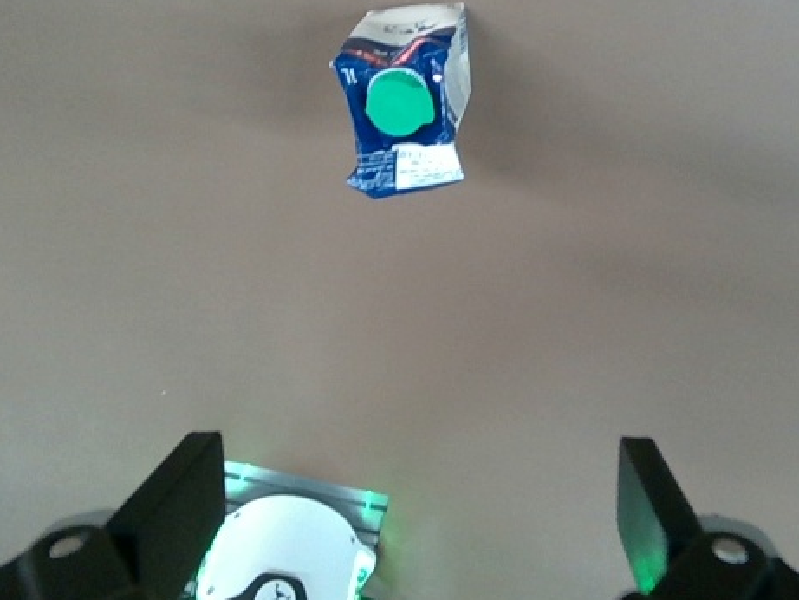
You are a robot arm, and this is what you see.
Lateral offset, tool tip to the green cap at (401, 101)?
Answer:
Left 2 centimeters.
how far forward must the claw go to be level with the green cap at (401, 101)
Answer:
19 centimeters.
